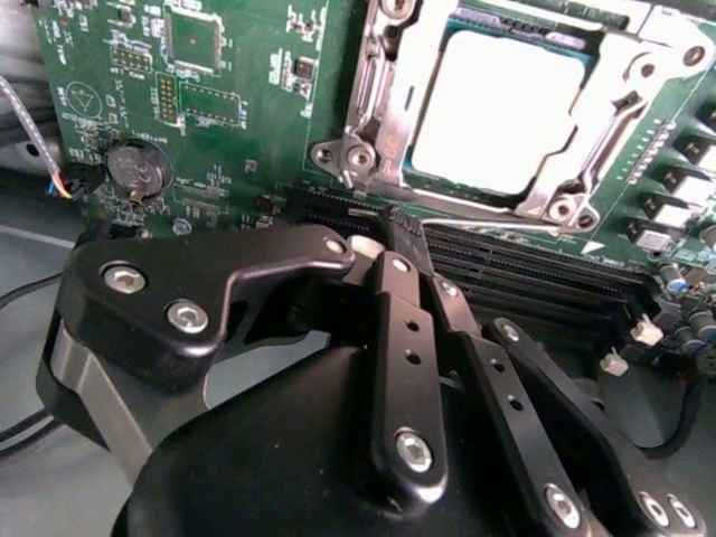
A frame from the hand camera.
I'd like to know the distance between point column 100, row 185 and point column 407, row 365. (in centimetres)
around 14.6cm

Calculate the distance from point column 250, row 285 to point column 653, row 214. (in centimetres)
around 13.2cm

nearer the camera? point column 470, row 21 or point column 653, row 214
point column 470, row 21

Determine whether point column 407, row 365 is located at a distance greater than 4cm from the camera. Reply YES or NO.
YES

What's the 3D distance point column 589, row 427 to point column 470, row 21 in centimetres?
around 10.4cm

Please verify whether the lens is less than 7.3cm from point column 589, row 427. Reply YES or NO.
NO

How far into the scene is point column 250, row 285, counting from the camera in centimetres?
around 9.3cm

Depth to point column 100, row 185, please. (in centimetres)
around 16.7cm

